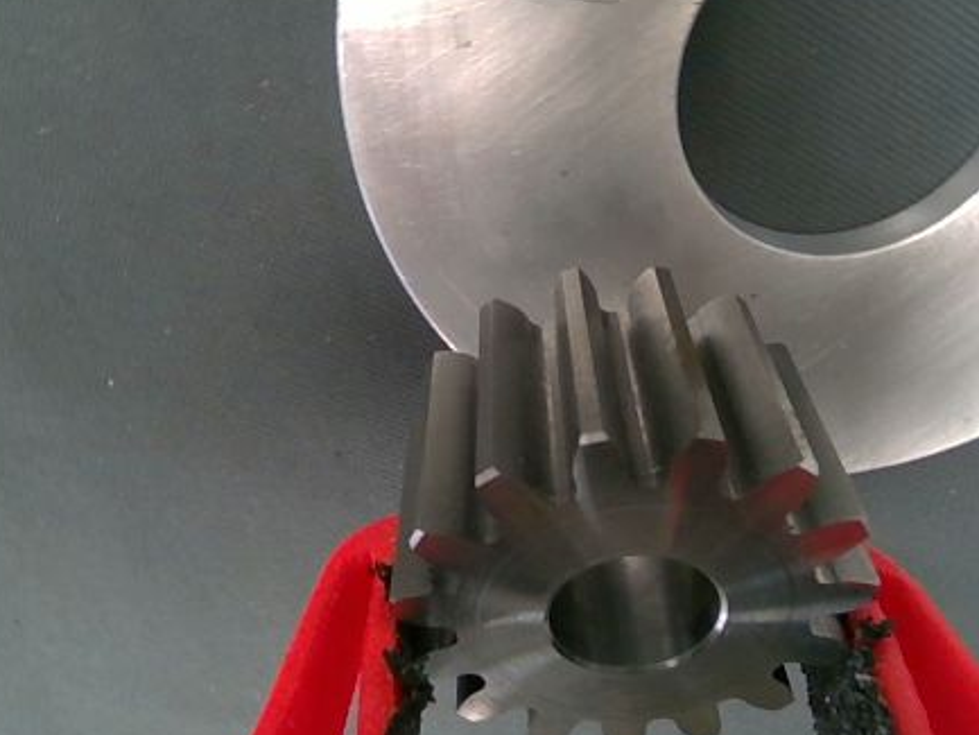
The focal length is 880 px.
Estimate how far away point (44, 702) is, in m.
0.179
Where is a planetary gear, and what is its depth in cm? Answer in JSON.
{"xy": [634, 528], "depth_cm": 7.1}
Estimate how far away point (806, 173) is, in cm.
12.5
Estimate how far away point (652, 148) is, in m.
0.117
